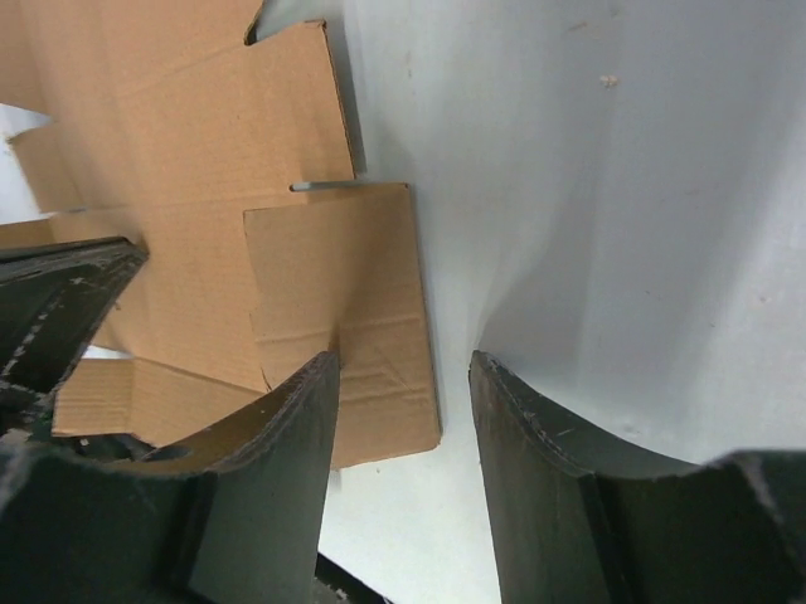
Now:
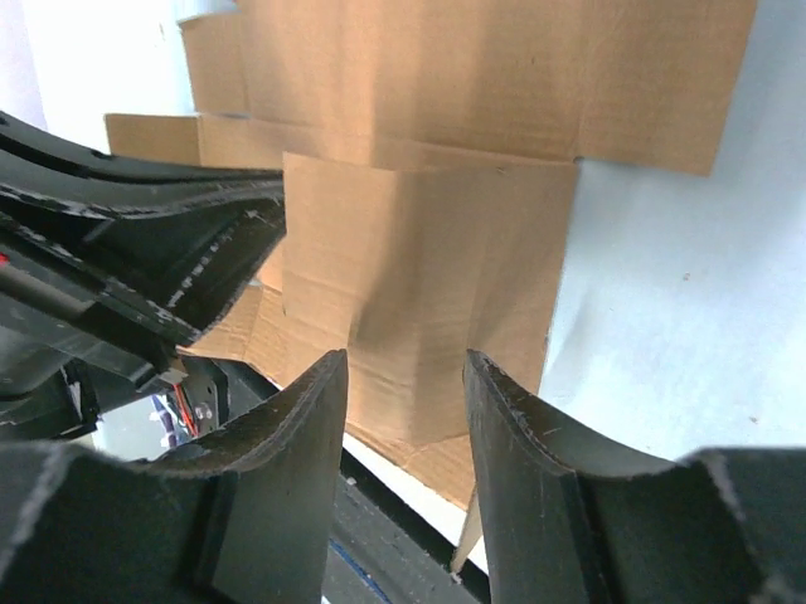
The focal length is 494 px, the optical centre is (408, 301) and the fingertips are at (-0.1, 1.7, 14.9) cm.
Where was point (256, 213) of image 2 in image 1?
[81, 279]
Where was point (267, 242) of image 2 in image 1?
[102, 304]
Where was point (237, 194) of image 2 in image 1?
[55, 265]
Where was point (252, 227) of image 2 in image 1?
[83, 292]
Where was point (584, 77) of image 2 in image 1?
[269, 121]
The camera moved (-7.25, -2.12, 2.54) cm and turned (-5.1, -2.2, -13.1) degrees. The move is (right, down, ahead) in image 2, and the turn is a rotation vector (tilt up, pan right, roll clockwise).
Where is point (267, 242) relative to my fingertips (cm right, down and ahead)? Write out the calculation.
Same point in image 1: (102, 304)
Lens distortion: small
Corrected for the turn = (102, 304) rotated by (5.1, 2.2, 13.1) degrees = (137, 194)
Parallax in x = 137 - 267 = -130 px
Pixels from centre = 137 - 408 = -271 px
Depth = (focal length · move right - pixels from centre · move ahead) / parallax = (494 · (-7.25) - (-271) · 2.54) / (-130) = (-3581.5 - (-688.34)) / (-130) = -2893.16 / (-130) = 22.3 cm
Right of the camera = (x - centre x) · depth / focal length = (267 - 408) · 22.3 / 494 = -6.4 cm
Down from the camera = (y - centre y) · depth / focal length = (242 - 301) · 22.3 / 494 = -2.7 cm
From the fingertips = (right, down, depth) - fingertips = (-6.4, -2.7, 22.3) - (-0.1, 1.7, 14.9) = (-6.3, -4.4, 7.4) cm
Between the fingers? no
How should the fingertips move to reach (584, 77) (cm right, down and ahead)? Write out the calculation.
Same point in image 1: (269, 121)
Lens distortion: small
Corrected for the turn = (269, 121) rotated by (5.1, 2.2, 13.1) degrees = (335, 46)
Parallax in x = 335 - 584 = -249 px
Pixels from centre = 335 - 408 = -73 px
Depth = (focal length · move right - pixels from centre · move ahead) / parallax = (494 · (-7.25) - (-73) · 2.54) / (-249) = (-3581.5 - (-185.42)) / (-249) = -3396.08 / (-249) = 13.6 cm
Right of the camera = (x - centre x) · depth / focal length = (584 - 408) · 13.6 / 494 = 4.8 cm
Down from the camera = (y - centre y) · depth / focal length = (77 - 301) · 13.6 / 494 = -6.2 cm
From the fingertips = (right, down, depth) - fingertips = (4.8, -6.2, 13.6) - (-0.1, 1.7, 14.9) = (4.9, -7.9, -1.3) cm
Between the fingers? no
